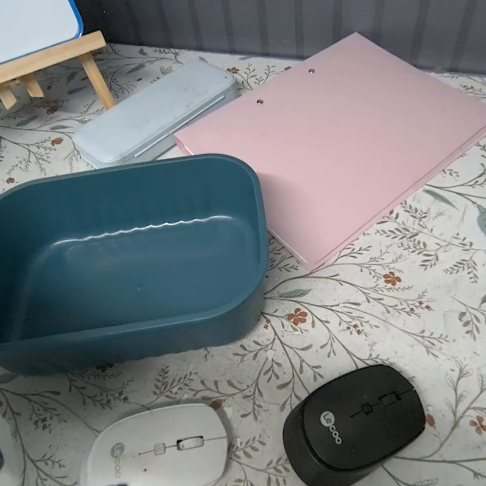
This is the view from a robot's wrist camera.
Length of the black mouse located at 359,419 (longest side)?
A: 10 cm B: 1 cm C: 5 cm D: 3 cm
A
